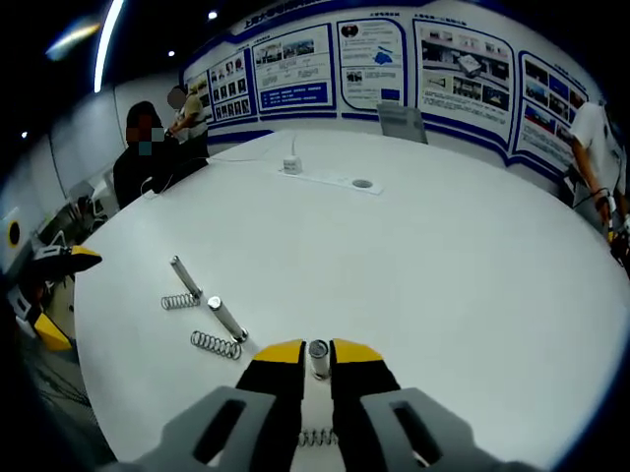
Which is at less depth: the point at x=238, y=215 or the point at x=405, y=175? The point at x=238, y=215
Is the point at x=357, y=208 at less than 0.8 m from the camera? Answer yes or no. Yes
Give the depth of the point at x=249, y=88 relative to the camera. 2.185 m
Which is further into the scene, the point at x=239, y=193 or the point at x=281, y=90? The point at x=281, y=90
